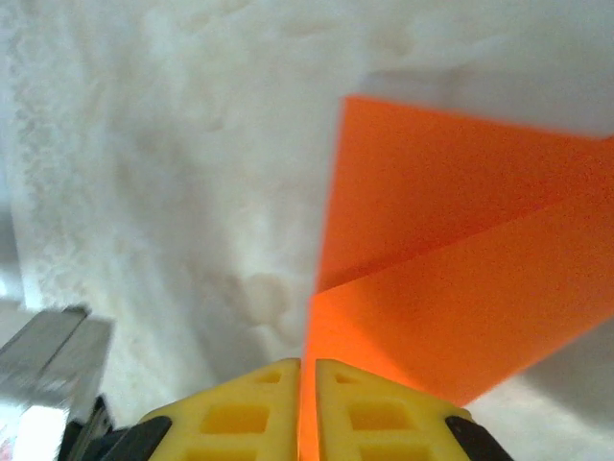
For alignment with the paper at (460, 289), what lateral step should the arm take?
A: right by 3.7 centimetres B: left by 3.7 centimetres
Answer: A
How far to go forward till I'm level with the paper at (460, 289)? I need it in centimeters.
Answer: 0.8 centimetres
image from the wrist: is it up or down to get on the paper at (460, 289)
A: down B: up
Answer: B
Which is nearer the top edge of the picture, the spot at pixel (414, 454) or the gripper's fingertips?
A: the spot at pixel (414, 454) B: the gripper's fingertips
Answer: B
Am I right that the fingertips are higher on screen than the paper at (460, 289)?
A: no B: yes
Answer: A
